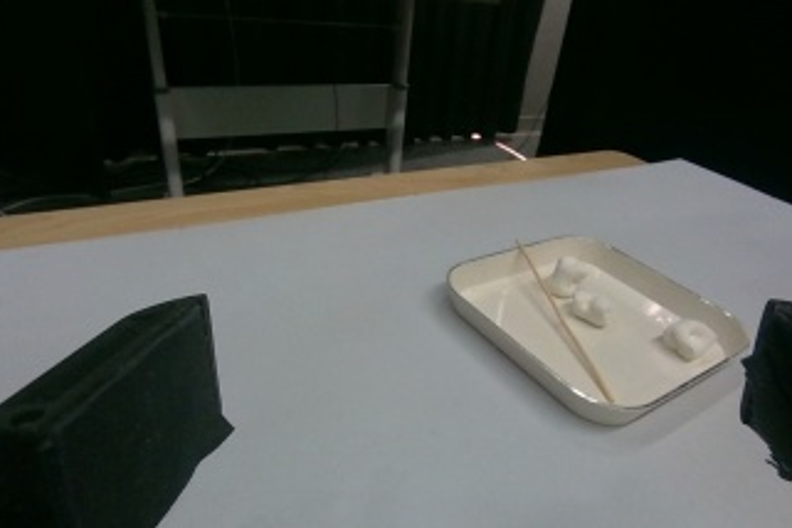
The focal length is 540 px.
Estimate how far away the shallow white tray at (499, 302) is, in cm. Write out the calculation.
Real size ≈ 15.3 cm
Edge pixels: (471, 259), (690, 384)
Size in pixels = sqrt((690 - 471)^2 + (384 - 259)^2) = 252 px
Distance = focal length * real size / size in pixels = 540 * 15.3 / 252 = 32.8 cm
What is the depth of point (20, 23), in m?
1.329
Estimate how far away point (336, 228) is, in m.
0.419
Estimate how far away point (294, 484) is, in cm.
22.2
